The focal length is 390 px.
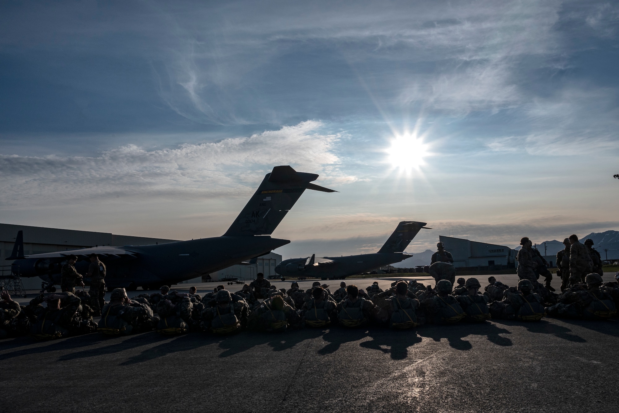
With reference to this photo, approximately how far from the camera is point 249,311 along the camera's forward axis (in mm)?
10266

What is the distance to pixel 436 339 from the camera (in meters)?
7.93

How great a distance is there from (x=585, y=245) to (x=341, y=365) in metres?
13.6

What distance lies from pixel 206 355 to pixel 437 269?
29.2 ft

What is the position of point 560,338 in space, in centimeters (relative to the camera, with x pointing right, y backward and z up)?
(479, -753, -251)

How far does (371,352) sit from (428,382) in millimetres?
1987

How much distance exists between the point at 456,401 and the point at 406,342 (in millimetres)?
3532

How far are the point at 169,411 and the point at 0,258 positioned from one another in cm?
4235

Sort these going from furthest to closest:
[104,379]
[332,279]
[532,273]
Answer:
1. [332,279]
2. [532,273]
3. [104,379]

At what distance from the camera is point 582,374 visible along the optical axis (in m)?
5.06

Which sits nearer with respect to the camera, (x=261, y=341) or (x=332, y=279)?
(x=261, y=341)

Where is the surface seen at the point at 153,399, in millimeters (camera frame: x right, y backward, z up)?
(-1835, -4633, -2262)

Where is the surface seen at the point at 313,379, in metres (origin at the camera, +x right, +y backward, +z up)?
(0.05, -5.25, -2.30)

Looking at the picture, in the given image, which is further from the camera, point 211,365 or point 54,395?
point 211,365

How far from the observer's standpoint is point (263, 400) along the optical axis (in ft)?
14.6

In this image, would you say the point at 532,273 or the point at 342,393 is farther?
the point at 532,273

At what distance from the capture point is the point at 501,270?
61.5 metres

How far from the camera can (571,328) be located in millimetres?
8602

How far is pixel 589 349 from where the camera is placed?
21.3 ft

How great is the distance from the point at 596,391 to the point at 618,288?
7.69 m

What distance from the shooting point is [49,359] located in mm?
7133

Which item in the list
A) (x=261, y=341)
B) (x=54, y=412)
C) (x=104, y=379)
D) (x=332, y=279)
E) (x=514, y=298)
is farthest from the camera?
(x=332, y=279)

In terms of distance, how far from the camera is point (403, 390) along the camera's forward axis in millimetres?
4660
